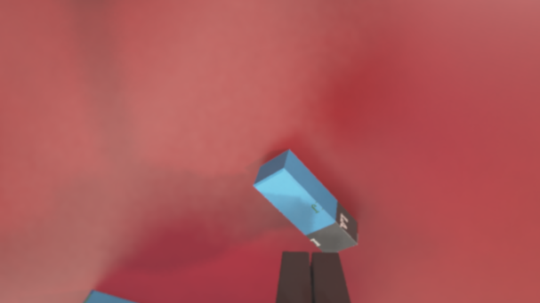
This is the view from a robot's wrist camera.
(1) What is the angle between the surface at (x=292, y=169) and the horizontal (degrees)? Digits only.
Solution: 89
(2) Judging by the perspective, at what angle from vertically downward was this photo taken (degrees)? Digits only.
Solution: 38
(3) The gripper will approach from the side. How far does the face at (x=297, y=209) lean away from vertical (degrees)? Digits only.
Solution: 90
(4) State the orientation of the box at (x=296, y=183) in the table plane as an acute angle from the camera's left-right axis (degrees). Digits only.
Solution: 48
